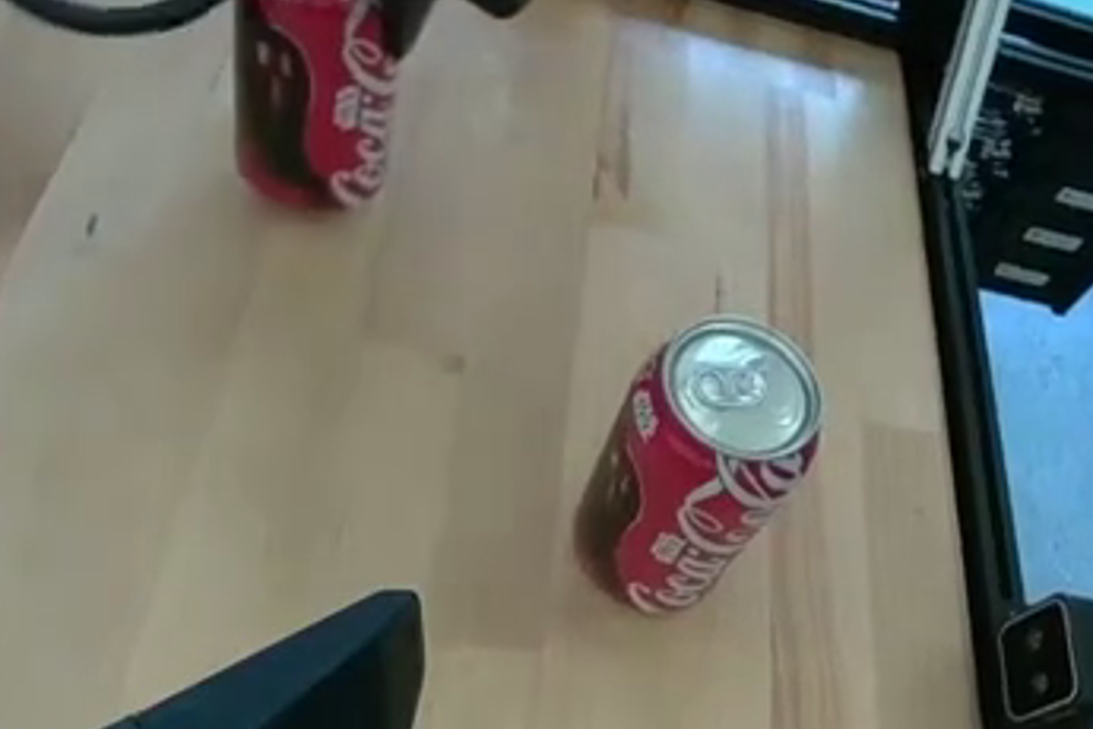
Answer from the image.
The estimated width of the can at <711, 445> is 6.1 centimeters.
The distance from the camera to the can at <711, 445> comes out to 32.0 centimeters.
